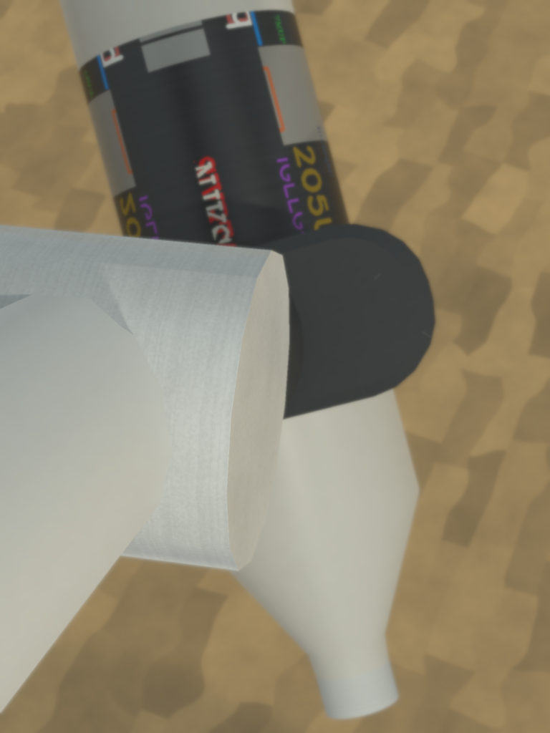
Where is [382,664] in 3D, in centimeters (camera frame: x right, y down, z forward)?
(4.2, 11.7, 57.8)

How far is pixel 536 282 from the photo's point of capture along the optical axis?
5.724 feet

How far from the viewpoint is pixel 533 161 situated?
187.2cm

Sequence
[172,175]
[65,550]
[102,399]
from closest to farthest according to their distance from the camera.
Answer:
1. [65,550]
2. [102,399]
3. [172,175]

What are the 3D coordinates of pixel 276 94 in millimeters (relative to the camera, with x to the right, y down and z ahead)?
(1, -101, 544)

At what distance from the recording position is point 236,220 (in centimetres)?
53.6

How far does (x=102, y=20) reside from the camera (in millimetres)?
543

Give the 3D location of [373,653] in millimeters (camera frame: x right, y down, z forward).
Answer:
(39, 113, 575)

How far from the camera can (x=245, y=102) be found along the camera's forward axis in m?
0.538

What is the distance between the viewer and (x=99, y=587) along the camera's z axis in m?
1.517

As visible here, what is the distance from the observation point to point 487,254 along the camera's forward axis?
5.830 ft

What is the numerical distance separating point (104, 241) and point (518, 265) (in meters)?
1.482

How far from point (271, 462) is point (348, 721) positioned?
3.633ft

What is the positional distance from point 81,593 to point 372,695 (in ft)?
1.129

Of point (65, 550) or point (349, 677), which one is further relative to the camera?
point (349, 677)

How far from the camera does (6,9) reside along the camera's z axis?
2128mm

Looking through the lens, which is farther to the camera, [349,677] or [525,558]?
[525,558]

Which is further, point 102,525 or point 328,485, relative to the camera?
point 328,485

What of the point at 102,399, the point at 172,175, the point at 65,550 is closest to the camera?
the point at 65,550

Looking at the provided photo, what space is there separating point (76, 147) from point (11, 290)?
1.664 meters

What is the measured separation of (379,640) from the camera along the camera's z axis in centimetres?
57.8

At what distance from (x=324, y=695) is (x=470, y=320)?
3.824ft

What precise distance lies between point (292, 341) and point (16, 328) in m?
0.174
